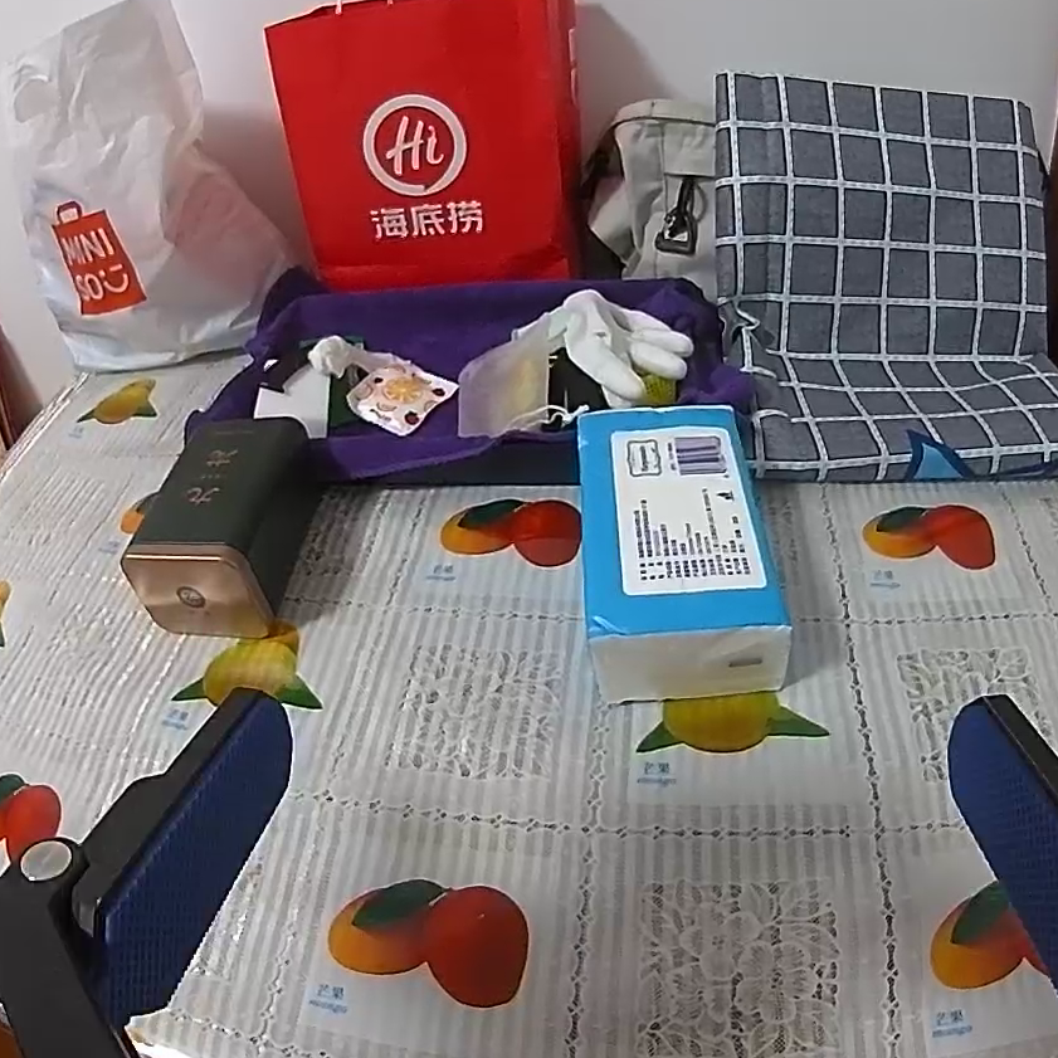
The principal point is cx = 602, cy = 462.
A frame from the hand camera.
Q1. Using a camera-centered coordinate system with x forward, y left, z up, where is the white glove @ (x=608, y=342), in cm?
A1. (47.9, 0.9, 8.2)

